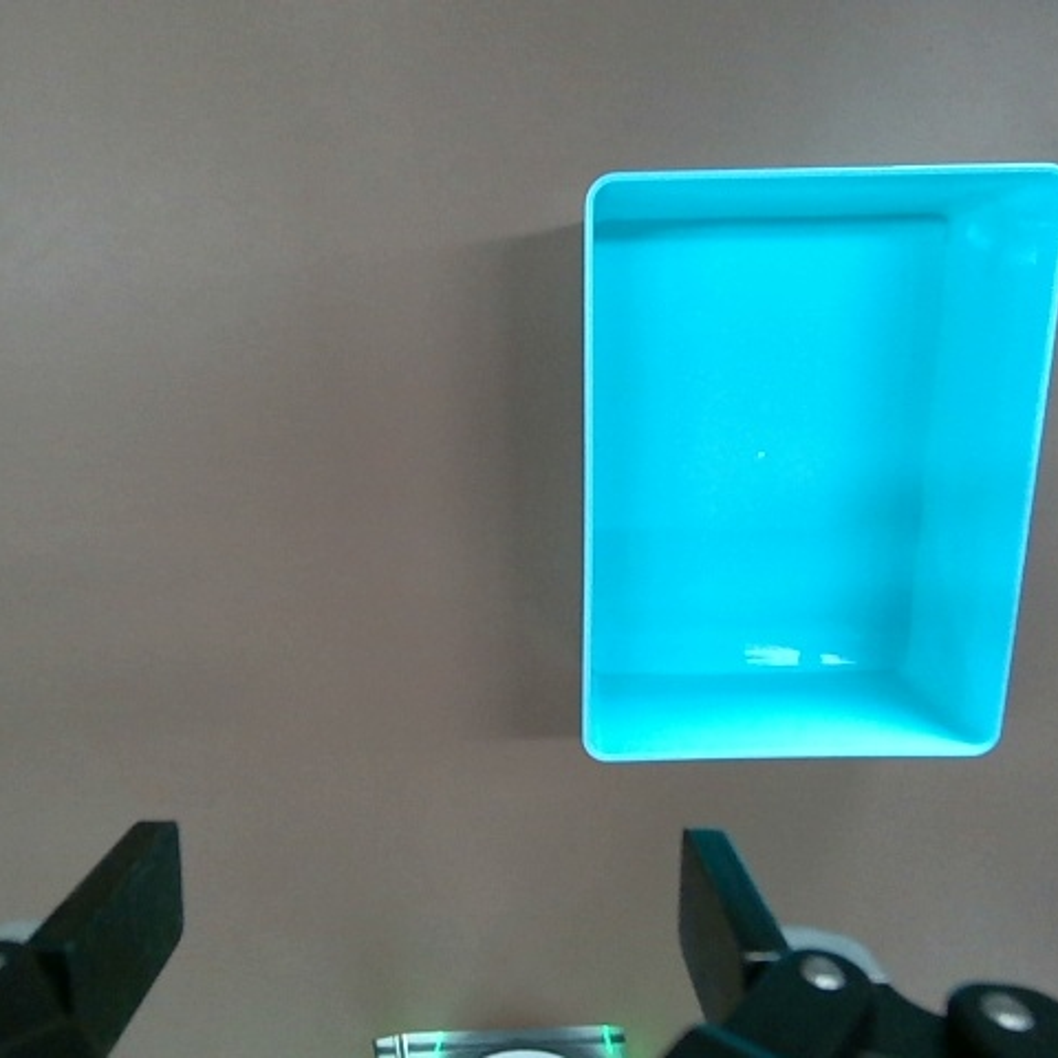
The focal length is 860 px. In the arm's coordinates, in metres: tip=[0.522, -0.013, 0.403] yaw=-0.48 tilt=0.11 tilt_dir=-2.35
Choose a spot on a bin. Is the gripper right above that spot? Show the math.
Bin: pixel (609, 463)
Going straight down, the gripper lands at: (492, 486)
Error right in the picture ≈ 0.076 m
Error up in the picture ≈ 0.014 m
Picture right, in the arm's axes = (cos(yaw), sin(yaw)) = (cos(-0.48), sin(-0.48)) = (0.887, -0.462)
Picture up, in the arm's axes = (-sin(yaw), cos(yaw)) = (0.462, 0.887)
Move = error right * picture right + error up * picture up = 0.076 * (0.887, -0.462) + 0.014 * (0.462, 0.887) = (0.074, -0.023) m
Target = tip + move = (0.522, -0.013) + (0.074, -0.023) = (0.596, -0.036) m
Distance to move = sqrt(0.074^2 + (-0.023)^2) = 0.077 m
Lined up (within 0.02 m)? 0.077 >= 0.02, so no
